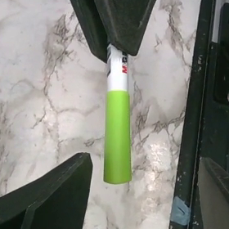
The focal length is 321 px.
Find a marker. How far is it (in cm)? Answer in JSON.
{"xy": [117, 134], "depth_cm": 14.0}
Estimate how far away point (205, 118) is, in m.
0.484
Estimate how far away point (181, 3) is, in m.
0.552
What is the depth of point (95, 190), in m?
0.401
